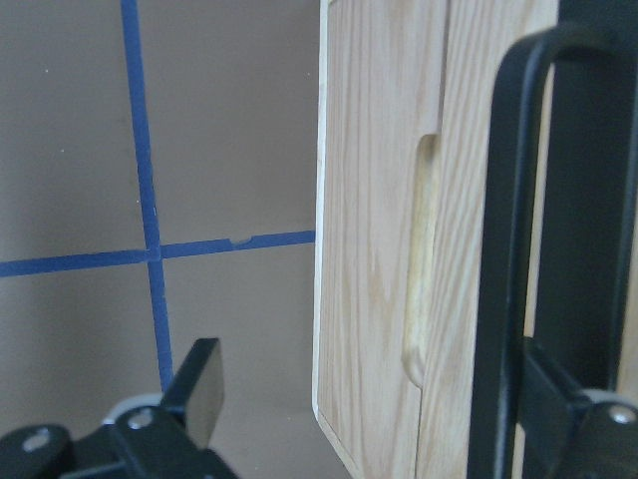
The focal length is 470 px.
the bar near x=503, y=298 z-depth: 0.131m
depth excess of the point at x=144, y=220 over the point at x=448, y=133: 0.122m
measured depth of the point at x=390, y=14: 0.239m
distance from camera to the point at x=302, y=202: 0.358m
excess range of the point at x=318, y=143 relative to the point at x=415, y=312: 0.118m
